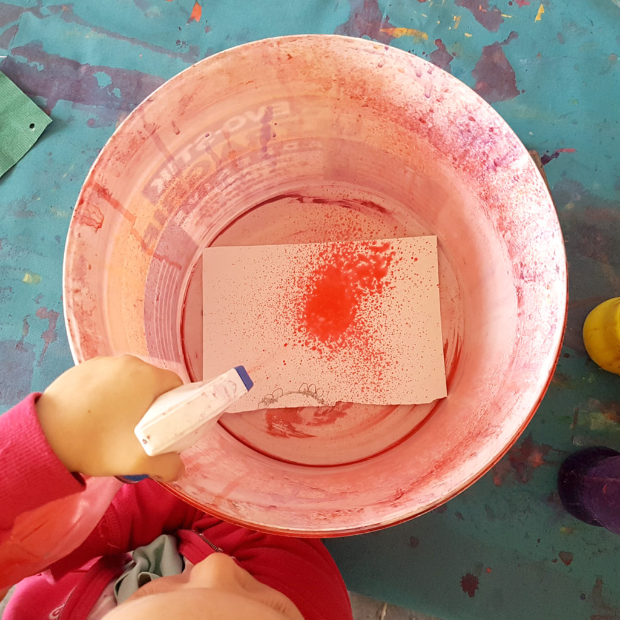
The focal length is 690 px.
Input: How long is the white paper card physically, in centimeters? Answer in JSON.
Output: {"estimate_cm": 18.2}
